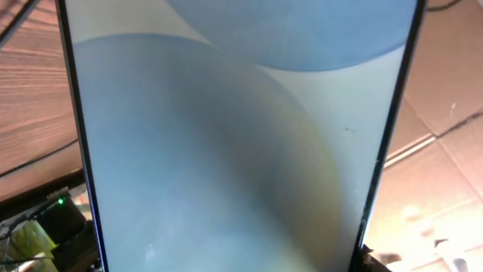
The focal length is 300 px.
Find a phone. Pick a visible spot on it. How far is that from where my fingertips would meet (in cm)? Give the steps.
Where the fingertips would meet: pixel (211, 268), depth ≈ 9.5 cm
Phone: pixel (237, 90), depth ≈ 6.8 cm
Ahead = object depth − fingertip depth = 6.8 − 9.5 = -2.7 cm
Right of the fingertips ≈ 0.6 cm
Down from the fingertips ≈ -5.0 cm
Straight-line distance = √(ahead² + right² + down²) = √((-2.7)² + 0.6² + (-5.0)²) = 5.7 cm
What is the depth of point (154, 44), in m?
0.064
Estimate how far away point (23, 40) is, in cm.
19.5
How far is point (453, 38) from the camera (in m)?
0.681
